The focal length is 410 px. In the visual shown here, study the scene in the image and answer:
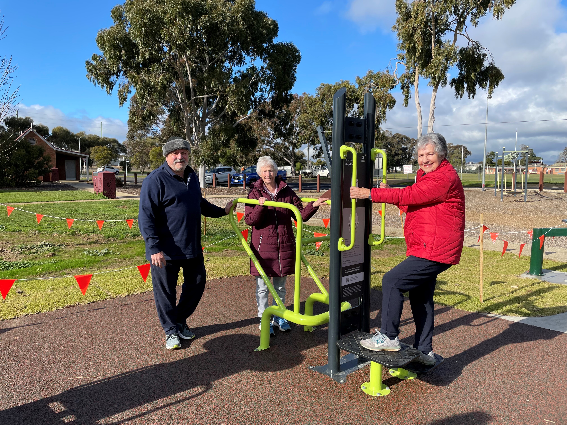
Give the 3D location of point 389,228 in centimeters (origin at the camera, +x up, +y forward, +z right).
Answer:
(-47, 1195, 308)

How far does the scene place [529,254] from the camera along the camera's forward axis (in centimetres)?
855

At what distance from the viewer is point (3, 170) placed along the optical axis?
26.0m

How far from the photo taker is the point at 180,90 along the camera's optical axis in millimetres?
25281

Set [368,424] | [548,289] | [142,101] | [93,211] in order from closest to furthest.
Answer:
[368,424]
[548,289]
[93,211]
[142,101]

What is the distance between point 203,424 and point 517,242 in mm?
9671

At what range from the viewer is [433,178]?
2.87 metres

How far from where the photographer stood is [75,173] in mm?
44406

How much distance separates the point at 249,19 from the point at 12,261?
67.5 feet

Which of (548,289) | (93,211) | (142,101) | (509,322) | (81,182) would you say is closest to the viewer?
(509,322)

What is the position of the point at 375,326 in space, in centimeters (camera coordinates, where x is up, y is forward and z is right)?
(-120, 434, 97)

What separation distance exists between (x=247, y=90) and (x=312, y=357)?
2204cm

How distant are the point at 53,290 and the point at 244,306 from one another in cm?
249

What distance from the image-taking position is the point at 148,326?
4.20 metres

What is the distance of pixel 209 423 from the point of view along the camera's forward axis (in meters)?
2.61

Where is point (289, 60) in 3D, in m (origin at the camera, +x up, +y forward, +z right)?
(9.69, 26.27, 0.37)

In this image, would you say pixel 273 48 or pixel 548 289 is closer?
pixel 548 289

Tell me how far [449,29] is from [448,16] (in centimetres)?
81

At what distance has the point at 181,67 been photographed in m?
24.0

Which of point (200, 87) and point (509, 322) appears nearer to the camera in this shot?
point (509, 322)

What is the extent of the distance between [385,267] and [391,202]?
416 centimetres

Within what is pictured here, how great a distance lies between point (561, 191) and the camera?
2359cm
